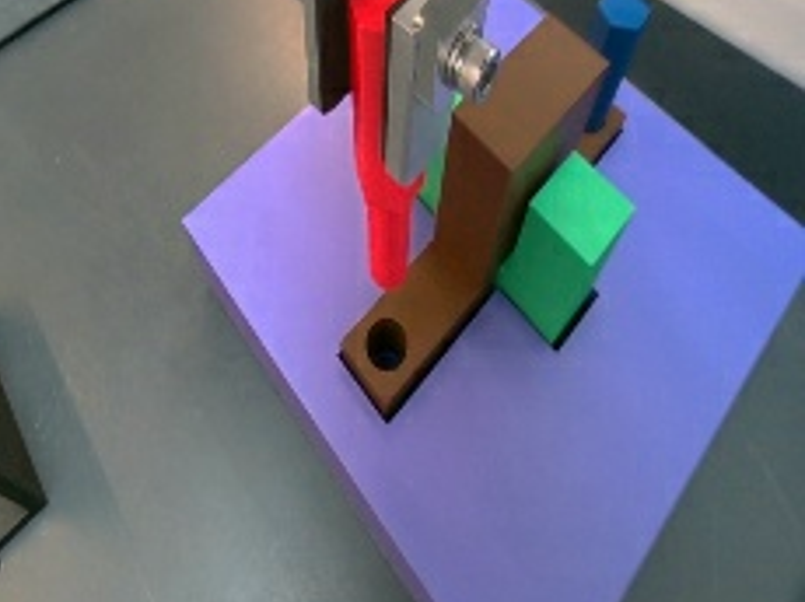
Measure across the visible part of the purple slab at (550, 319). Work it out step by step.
Physical span ≈ 23.6 cm
Edges: (335, 460), (751, 189)
Span in pixels = √((751 - 335)² + (460 - 189)²) = 496 px
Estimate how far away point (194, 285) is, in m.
0.329
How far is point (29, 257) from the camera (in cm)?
34.1
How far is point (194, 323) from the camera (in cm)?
31.9
